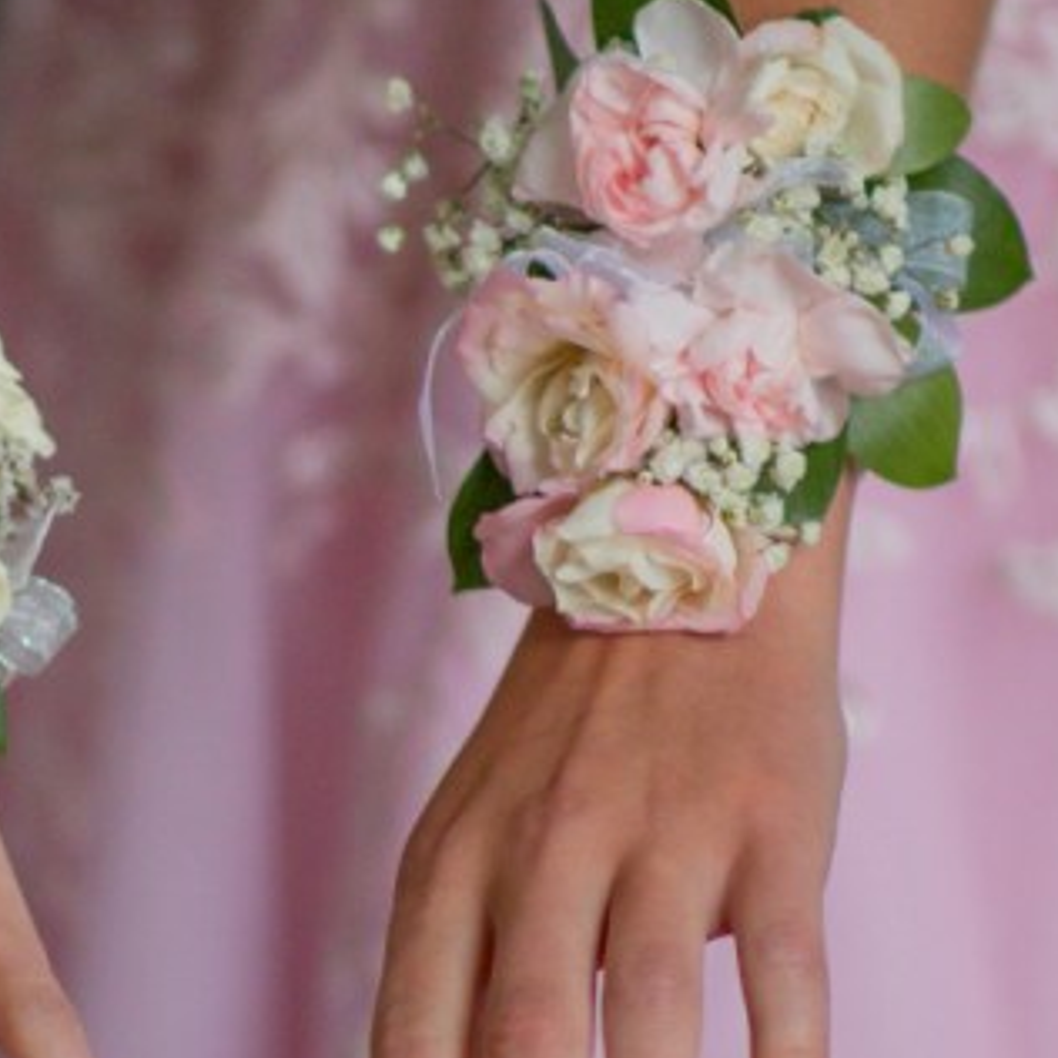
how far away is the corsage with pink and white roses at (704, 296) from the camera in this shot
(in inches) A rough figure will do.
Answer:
Estimated at 38 in.
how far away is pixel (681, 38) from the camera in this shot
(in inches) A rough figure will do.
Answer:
Estimated at 39 in.
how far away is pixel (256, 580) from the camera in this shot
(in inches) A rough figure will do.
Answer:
Estimated at 47 in.
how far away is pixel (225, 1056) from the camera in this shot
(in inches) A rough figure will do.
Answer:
Estimated at 47 in.
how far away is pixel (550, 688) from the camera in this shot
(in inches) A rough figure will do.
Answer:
Estimated at 39 in.
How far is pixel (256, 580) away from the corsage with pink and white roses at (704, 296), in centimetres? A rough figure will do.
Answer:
It comes to 24 cm.
